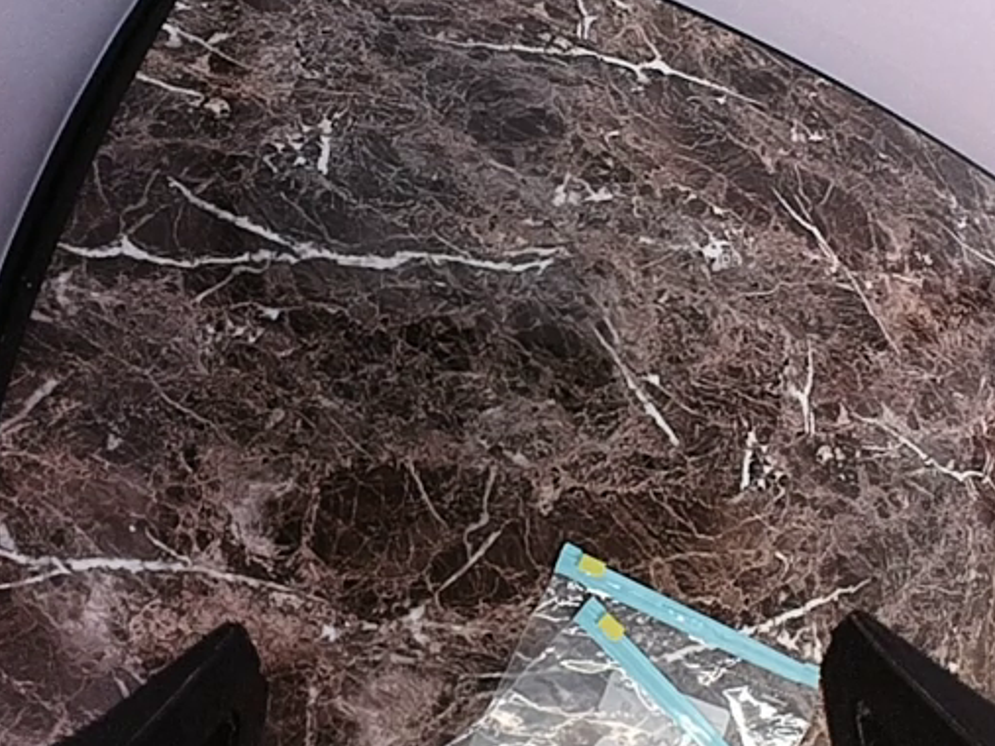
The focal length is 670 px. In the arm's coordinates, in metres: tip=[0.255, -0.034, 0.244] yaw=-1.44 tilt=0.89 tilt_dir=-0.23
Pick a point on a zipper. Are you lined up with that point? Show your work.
Zipper: pixel (576, 566)
Going straight down, the gripper lands at: (351, 602)
Offset right in the picture ≈ 0.115 m
Offset up in the picture ≈ 0.019 m
Picture right, in the arm's axes = (cos(yaw), sin(yaw)) = (cos(-1.44), sin(-1.44)) = (0.130, -0.991)
Picture up, in the arm's axes = (-sin(yaw), cos(yaw)) = (0.991, 0.130)
Move = offset right · picture right + offset up · picture up = 0.115 · (0.130, -0.991) + 0.019 · (0.991, 0.130) = (0.034, -0.111) m
Goal = tip + move = (0.255, -0.034) + (0.034, -0.111) = (0.289, -0.145) m
Distance to move = √(0.034² + (-0.111)²) = 0.116 m
Lined up (within 0.02 m)? 0.116 ≥ 0.02, so no
